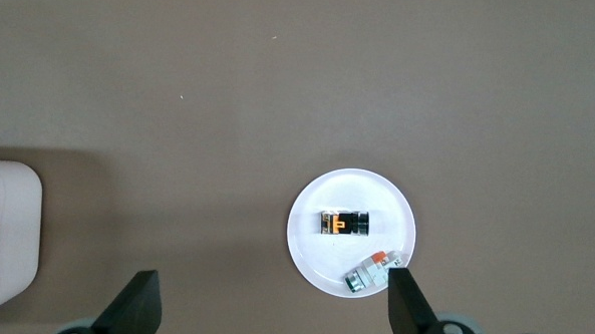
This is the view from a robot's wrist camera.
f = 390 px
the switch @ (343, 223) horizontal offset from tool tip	Right: 7.6cm
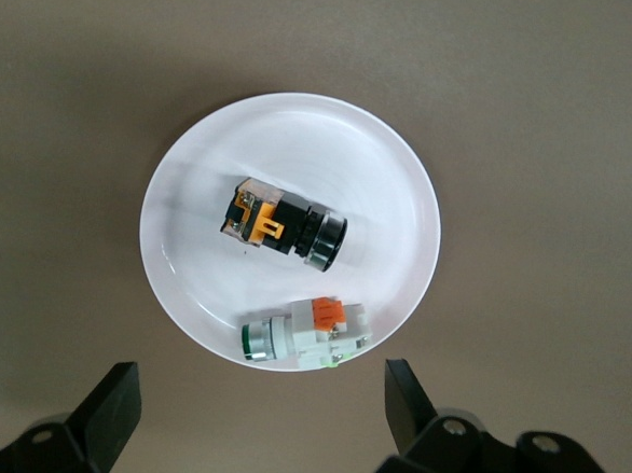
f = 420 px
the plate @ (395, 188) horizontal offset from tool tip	Right: 7.8cm
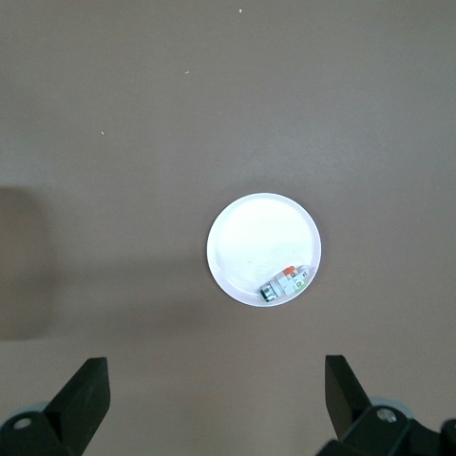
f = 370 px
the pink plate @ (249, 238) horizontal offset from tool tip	Right: 2.8cm
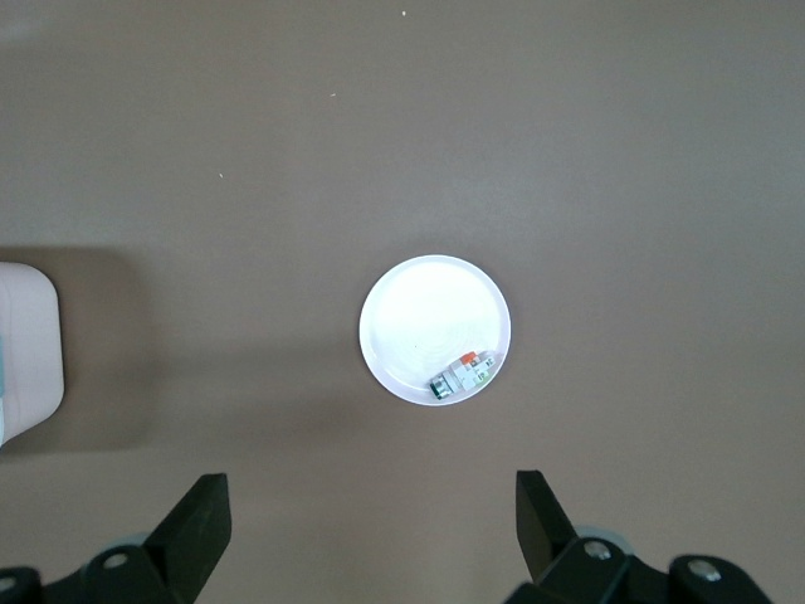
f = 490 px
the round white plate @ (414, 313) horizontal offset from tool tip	Right: 2.6cm
